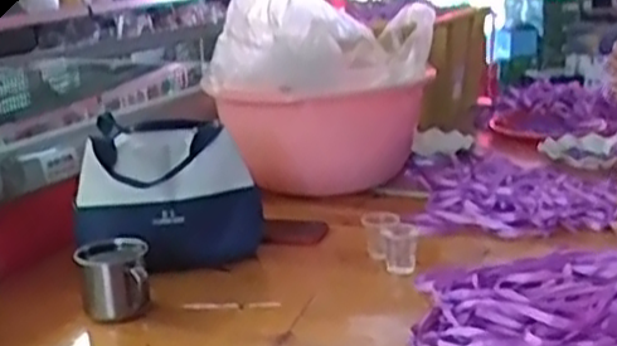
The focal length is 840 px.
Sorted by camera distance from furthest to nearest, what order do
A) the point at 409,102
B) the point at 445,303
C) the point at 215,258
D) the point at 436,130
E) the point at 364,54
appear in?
the point at 436,130
the point at 364,54
the point at 409,102
the point at 215,258
the point at 445,303

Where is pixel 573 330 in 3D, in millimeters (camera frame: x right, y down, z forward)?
(266, 158, 853)

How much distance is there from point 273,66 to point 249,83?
0.05 m

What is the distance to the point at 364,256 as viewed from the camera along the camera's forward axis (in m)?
1.13

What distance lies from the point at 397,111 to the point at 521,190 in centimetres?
24.8

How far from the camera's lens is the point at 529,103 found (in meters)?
2.12

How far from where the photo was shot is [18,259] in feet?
3.83

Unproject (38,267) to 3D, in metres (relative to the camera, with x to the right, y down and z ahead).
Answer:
(-0.385, 0.135, 1.190)

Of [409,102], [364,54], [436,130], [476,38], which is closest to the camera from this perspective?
[409,102]

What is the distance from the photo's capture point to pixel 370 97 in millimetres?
1367

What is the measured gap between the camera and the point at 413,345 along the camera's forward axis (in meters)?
0.87

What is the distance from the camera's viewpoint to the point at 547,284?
0.96 meters

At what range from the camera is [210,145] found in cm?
111.7

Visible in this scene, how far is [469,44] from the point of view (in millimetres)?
2098

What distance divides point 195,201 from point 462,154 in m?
0.69

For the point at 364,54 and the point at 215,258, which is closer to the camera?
the point at 215,258

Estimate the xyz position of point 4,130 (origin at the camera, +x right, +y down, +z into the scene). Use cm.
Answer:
(-69.5, -9.8, 190.4)

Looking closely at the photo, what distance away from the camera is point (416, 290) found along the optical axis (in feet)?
3.31

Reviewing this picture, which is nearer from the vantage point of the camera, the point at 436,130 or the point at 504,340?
the point at 504,340

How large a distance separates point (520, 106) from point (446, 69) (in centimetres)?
39.4

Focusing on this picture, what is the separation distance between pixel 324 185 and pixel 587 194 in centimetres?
42.7

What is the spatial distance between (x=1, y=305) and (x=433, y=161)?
2.822 ft
